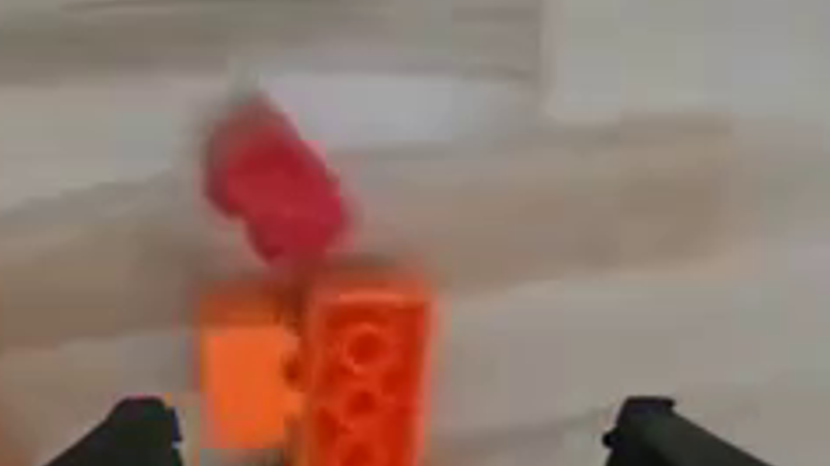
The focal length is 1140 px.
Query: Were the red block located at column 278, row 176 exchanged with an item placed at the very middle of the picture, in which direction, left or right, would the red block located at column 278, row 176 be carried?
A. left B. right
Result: B
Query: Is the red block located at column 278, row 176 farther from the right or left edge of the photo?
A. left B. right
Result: B
